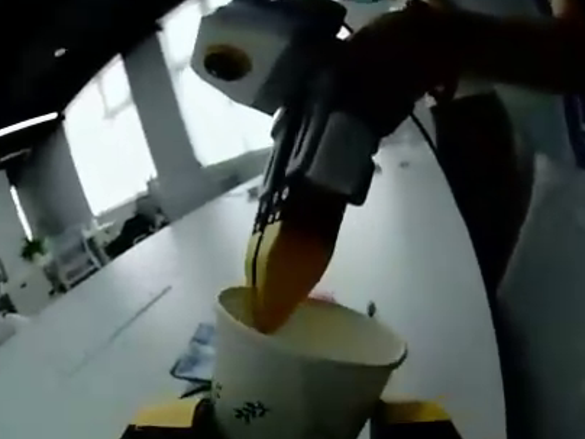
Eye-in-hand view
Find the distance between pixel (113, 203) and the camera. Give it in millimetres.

Roughly 3707mm.

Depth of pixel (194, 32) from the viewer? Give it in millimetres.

Roughly 2492mm.

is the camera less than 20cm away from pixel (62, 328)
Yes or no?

No.

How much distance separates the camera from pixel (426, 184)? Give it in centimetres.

Roughly 78.8cm.

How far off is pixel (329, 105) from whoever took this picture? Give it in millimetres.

Roughly 123mm.

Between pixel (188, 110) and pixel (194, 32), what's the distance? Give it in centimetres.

Roughly 82.2cm.

